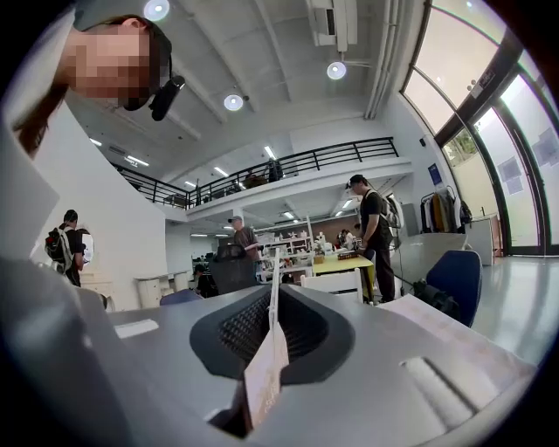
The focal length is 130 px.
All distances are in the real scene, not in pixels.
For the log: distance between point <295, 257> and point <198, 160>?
Around 554.5 cm.
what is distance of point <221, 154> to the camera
Around 472.2 cm.
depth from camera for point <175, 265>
Around 464.9 cm.
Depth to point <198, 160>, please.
Around 492.9 cm.
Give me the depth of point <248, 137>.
Around 439.3 cm.
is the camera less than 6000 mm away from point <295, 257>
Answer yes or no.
Yes.
